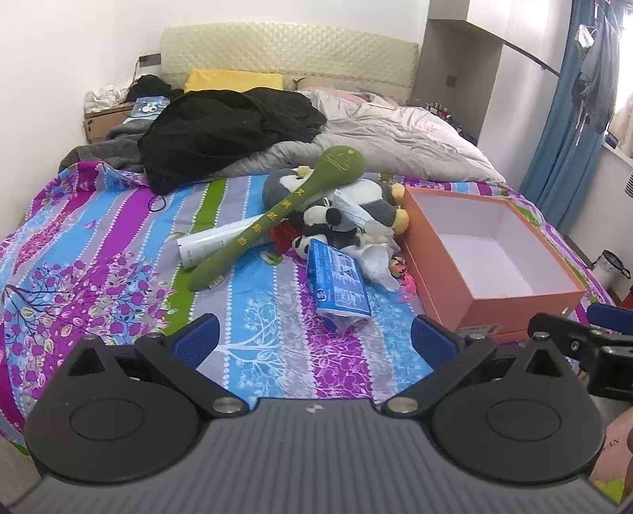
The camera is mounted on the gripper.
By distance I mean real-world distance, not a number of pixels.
What is the direct line distance between the spot at (224, 100) and the spot at (181, 74)?
About 1308 millimeters.
Give me the depth of the spot at (224, 100).
I'd say 746 millimeters.
Which one's nearer, the spot at (281, 404) or the spot at (181, 74)?
Closer: the spot at (281, 404)
What is the direct line distance between the spot at (281, 404) and the spot at (230, 331)?
roughly 382 millimeters
